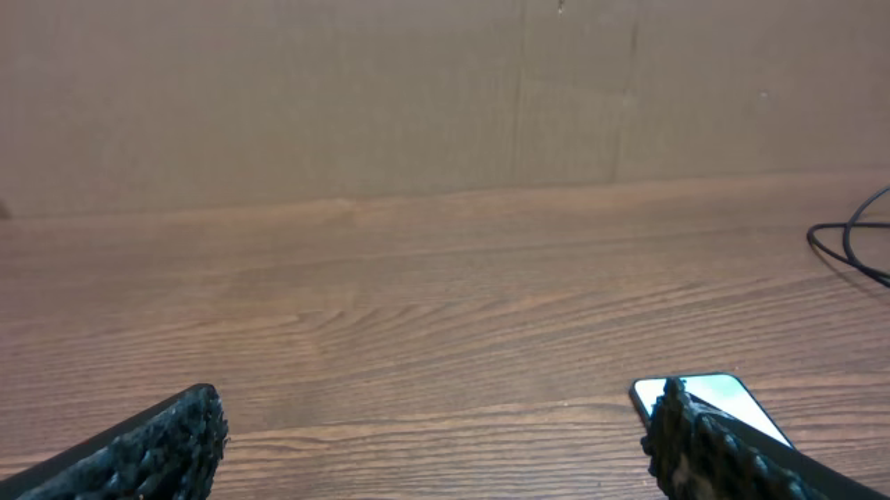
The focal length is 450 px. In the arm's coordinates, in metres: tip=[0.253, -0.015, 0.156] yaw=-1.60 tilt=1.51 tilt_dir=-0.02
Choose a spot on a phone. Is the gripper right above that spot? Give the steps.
Phone: at (718, 389)
Where the gripper would land: below the picture
Gap right in the picture ≈ 0.180 m
Gap up in the picture ≈ 0.149 m
Picture right, in the arm's axes = (cos(yaw), sin(yaw)) = (cos(-1.60), sin(-1.60)) = (-0.029, -1.000)
Picture up, in the arm's axes = (-sin(yaw), cos(yaw)) = (1.000, -0.029)
Move = gap right × picture right + gap up × picture up = 0.180 × (-0.029, -1.000) + 0.149 × (1.000, -0.029) = (0.144, -0.184) m
New position = tip + move = (0.253, -0.015) + (0.144, -0.184) = (0.397, -0.199) m
Length of the move = √(0.144² + (-0.184)²) = 0.234 m
Lined up (within 0.02 m)? 0.234 ≥ 0.02, so no
